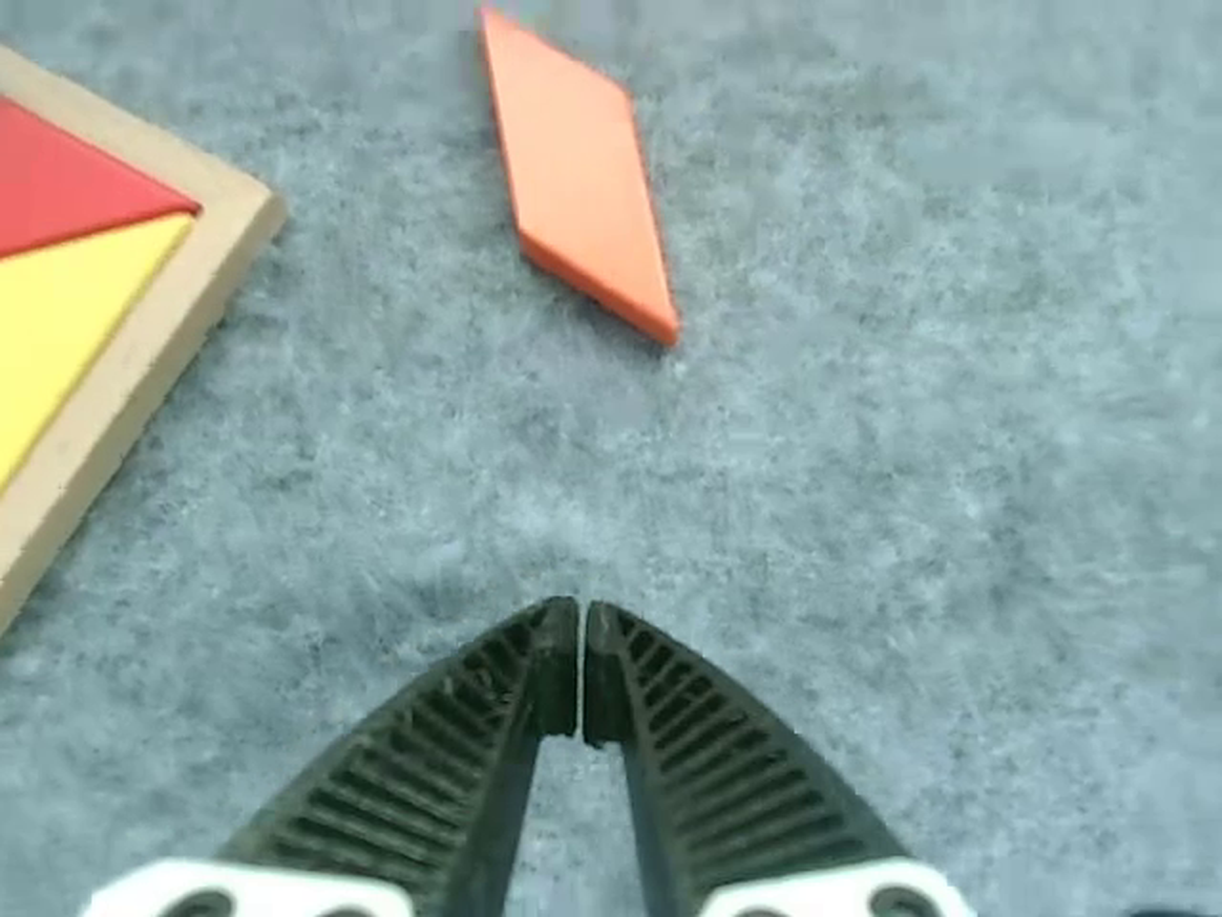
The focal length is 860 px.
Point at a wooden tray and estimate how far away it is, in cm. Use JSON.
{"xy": [168, 318], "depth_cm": 15.7}
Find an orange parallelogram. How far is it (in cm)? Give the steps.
Location: (575, 176)
Edges: (508, 191), (642, 161)
Span in the image = sqrt((642 - 508)**2 + (191 - 161)**2) = 137 px
Physical span ~ 2.6 cm
Depth = focal length * physical span / span in the image = 860 * 2.6 / 137 = 16.3 cm
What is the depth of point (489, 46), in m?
0.167
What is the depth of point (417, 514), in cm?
15.6
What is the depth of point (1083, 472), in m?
0.154
